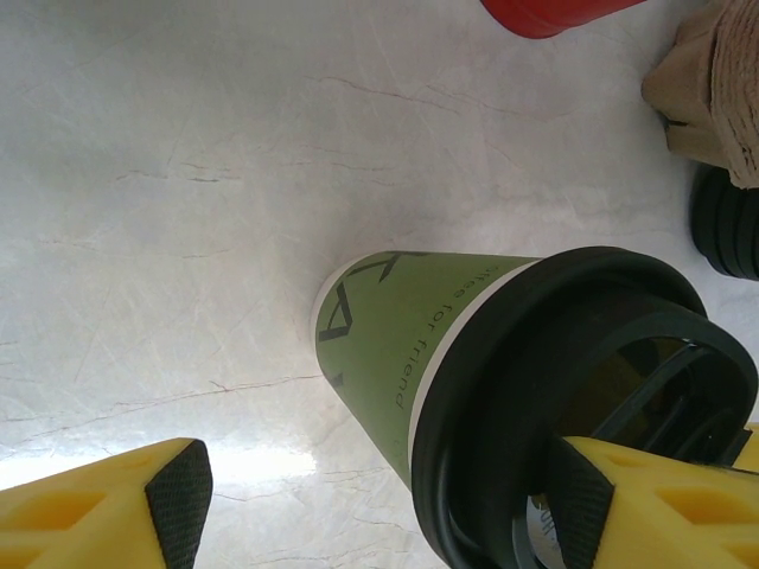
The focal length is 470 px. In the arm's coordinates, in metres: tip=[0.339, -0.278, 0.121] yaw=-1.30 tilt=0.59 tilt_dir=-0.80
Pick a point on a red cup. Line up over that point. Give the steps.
Red cup: pixel (530, 18)
Spot straight below the gripper: (239, 336)
Error right in the picture ≈ 0.128 m
Error up in the picture ≈ 0.129 m
Picture right, in the arm's axes = (cos(yaw), sin(yaw)) = (cos(-1.30), sin(-1.30)) = (0.267, -0.964)
Picture up, in the arm's axes = (-sin(yaw), cos(yaw)) = (0.964, 0.267)
Move = error right * picture right + error up * picture up = 0.128 * (0.267, -0.964) + 0.129 * (0.964, 0.267) = (0.159, -0.089) m
Goal = tip + move = (0.339, -0.278) + (0.159, -0.089) = (0.498, -0.367) m
Length of the move = sqrt(0.159^2 + (-0.089)^2) = 0.182 m
Lined up already (within 0.02 m)? 0.182 >= 0.02, so no
